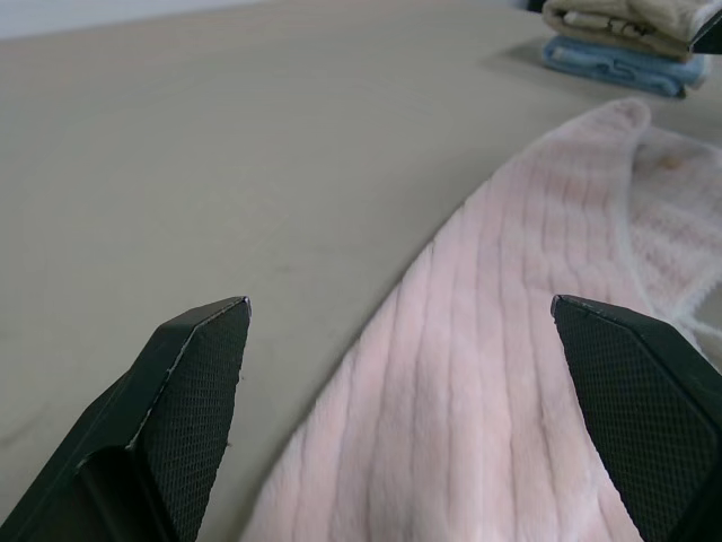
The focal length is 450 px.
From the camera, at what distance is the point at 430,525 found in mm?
138

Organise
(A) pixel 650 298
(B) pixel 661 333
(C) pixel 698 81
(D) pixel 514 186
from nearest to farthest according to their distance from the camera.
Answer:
(B) pixel 661 333 → (A) pixel 650 298 → (D) pixel 514 186 → (C) pixel 698 81

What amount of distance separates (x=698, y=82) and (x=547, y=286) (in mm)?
395

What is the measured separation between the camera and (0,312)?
0.197m

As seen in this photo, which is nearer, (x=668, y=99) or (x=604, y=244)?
(x=604, y=244)

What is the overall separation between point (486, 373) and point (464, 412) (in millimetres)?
22

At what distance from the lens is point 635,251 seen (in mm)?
244

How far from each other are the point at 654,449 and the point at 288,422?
0.123 metres

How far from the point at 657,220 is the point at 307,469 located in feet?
0.820

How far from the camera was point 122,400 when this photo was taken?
0.063 m

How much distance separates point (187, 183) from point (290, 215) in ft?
0.252

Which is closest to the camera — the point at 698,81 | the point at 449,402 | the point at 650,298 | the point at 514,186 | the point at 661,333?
the point at 661,333

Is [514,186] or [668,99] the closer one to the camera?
[514,186]

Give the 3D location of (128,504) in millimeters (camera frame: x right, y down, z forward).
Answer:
(-32, 31, 60)

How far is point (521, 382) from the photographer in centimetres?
17.9

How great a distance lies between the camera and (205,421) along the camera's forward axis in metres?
0.077

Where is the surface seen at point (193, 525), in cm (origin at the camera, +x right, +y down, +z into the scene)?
(-2.7, 4.0, 7.0)

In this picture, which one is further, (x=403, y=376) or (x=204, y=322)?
(x=403, y=376)

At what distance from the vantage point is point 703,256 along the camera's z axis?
246 millimetres

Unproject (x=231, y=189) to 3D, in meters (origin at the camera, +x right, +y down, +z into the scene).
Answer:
(-0.082, -0.054, 0.282)

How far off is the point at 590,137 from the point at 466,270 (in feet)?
0.713

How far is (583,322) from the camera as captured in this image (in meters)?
0.092

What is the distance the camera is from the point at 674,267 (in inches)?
9.37
